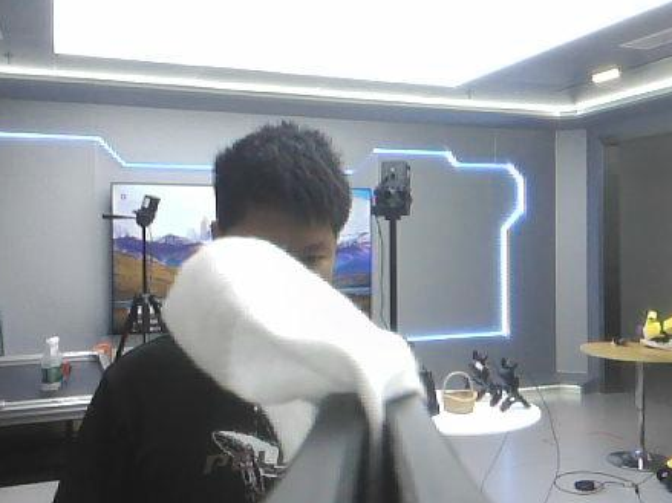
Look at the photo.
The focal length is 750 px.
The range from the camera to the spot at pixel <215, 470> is 36.0 inches.
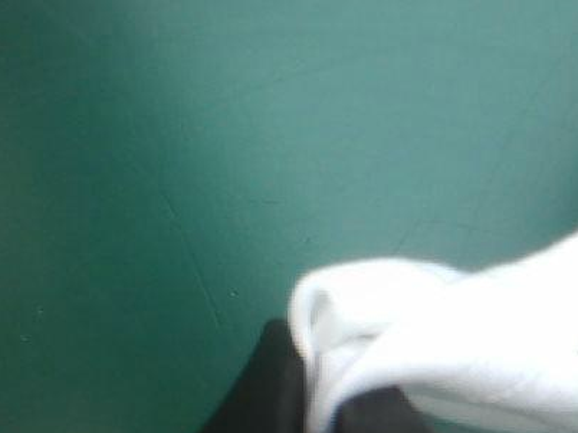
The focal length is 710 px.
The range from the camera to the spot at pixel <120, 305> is 12.9 inches.
